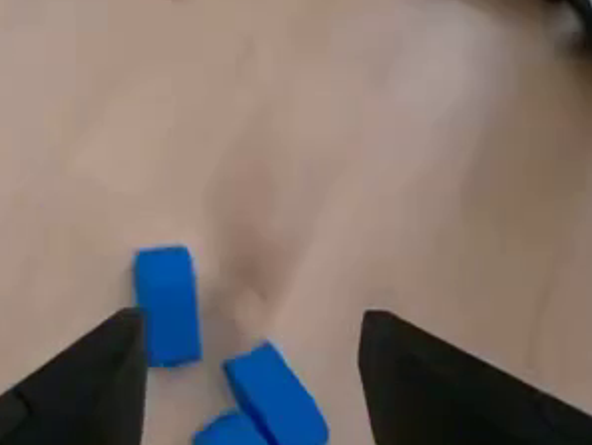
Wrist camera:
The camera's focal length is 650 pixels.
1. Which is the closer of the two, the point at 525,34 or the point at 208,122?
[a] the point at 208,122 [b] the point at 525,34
a
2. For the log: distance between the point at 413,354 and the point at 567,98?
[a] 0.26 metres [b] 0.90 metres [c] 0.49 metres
a
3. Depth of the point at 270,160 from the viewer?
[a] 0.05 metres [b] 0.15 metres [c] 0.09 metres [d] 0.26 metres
d
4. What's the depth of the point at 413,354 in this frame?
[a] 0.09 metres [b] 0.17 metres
a
